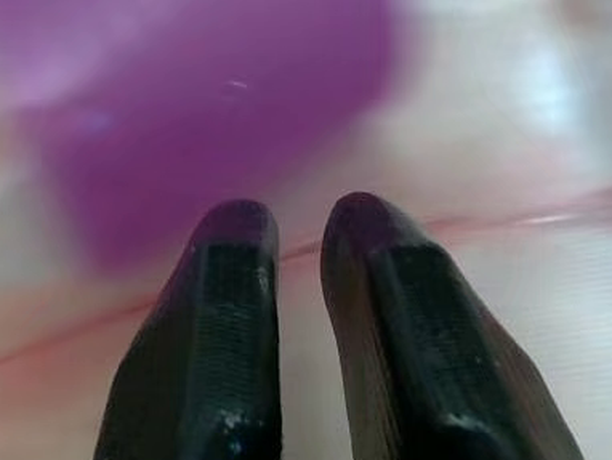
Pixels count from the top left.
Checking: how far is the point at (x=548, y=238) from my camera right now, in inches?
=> 5.9 in
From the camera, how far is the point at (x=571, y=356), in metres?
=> 0.135 m
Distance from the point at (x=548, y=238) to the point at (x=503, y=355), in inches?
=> 3.6 in
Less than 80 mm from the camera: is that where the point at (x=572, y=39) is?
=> No
